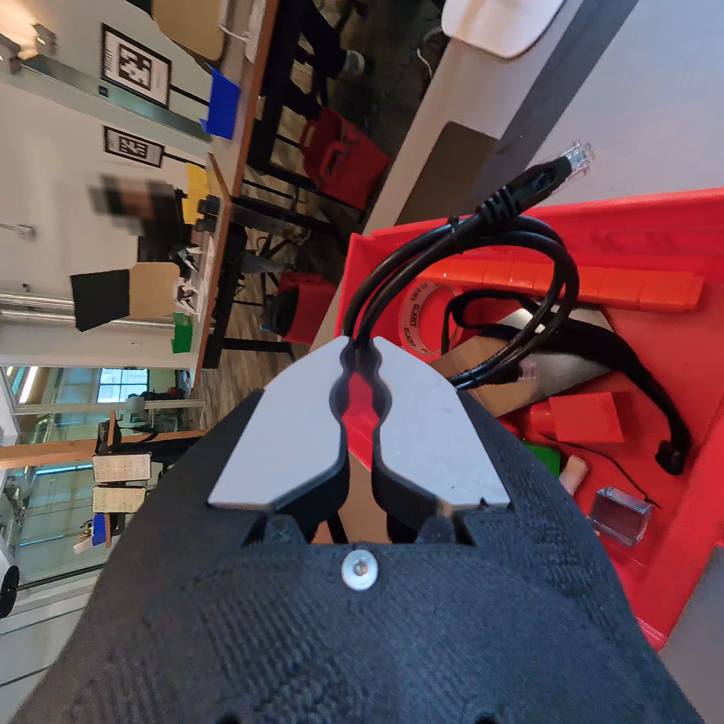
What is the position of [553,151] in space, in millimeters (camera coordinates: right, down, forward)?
(162, -178, 257)

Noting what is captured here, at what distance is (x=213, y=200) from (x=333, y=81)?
135.3 cm

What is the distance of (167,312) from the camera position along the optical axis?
1.825 meters

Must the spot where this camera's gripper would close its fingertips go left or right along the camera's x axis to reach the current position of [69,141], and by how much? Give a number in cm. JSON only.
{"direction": "left", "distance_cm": 293.8}

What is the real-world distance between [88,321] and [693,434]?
6.640 feet

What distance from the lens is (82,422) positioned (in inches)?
193.03

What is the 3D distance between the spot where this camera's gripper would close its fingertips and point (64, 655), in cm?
12.1

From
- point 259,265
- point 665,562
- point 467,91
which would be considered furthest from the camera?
point 259,265

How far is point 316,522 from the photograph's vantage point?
2.90 inches

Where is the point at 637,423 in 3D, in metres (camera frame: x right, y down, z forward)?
(0.186, 0.041, 0.205)

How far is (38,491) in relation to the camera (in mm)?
4857

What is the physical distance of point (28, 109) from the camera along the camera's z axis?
2820mm

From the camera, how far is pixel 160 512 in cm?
6.2

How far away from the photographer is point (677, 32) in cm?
19.9

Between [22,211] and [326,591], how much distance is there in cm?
516.1

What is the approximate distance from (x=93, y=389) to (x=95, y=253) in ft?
7.509

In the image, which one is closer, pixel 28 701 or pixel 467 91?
pixel 28 701

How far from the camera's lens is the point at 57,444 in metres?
3.363

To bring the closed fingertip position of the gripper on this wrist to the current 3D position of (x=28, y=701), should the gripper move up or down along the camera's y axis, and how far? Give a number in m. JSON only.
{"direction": "down", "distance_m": 0.054}

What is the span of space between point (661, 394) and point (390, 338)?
0.243 m

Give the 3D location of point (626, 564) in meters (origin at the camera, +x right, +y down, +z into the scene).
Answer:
(0.165, 0.127, 0.190)

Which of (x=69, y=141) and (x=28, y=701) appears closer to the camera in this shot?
(x=28, y=701)

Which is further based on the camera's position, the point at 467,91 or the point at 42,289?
the point at 42,289

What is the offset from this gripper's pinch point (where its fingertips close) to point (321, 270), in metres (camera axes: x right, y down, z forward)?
(-0.282, -0.634, 1.993)

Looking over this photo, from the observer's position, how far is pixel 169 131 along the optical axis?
3.711 meters

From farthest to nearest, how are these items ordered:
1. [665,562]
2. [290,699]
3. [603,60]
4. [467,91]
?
1. [467,91]
2. [603,60]
3. [665,562]
4. [290,699]

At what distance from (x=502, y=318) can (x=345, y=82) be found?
2.334 m
